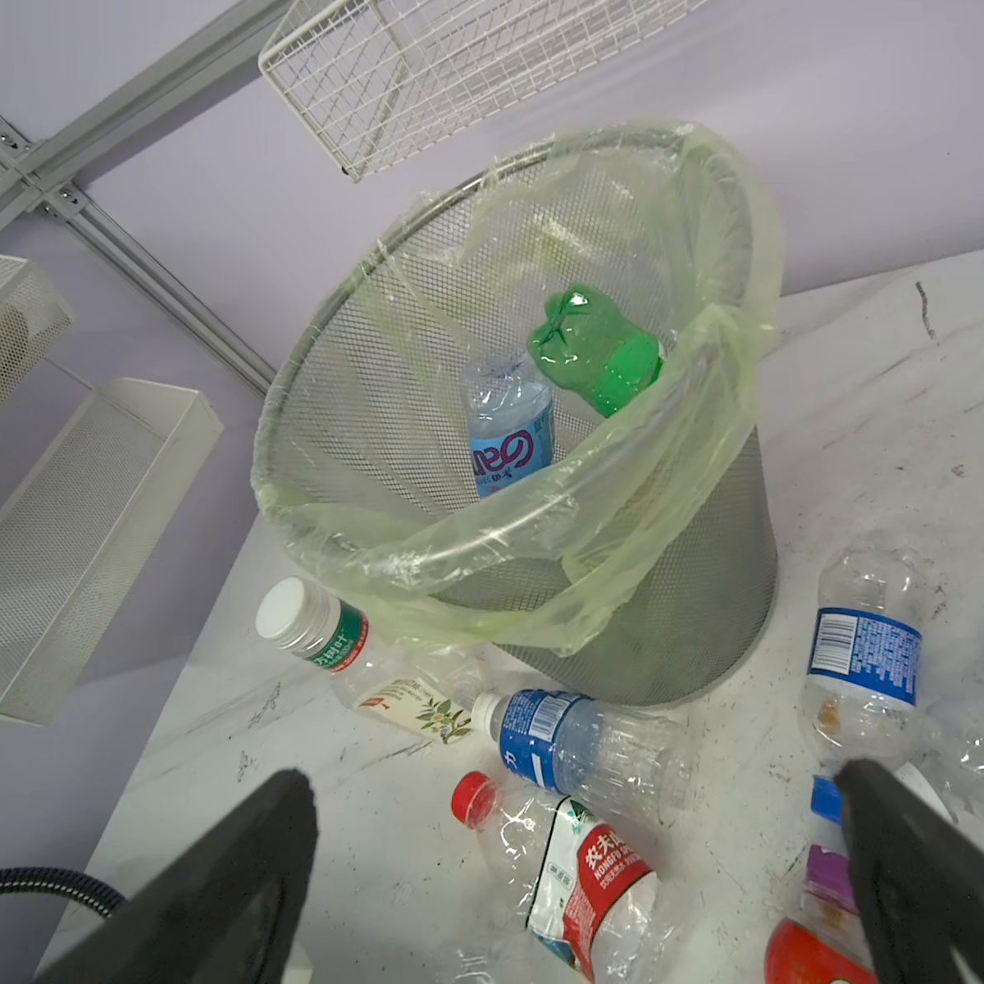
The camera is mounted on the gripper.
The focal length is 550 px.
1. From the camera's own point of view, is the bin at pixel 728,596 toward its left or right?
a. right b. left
a
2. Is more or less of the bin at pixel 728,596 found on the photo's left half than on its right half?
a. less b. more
a
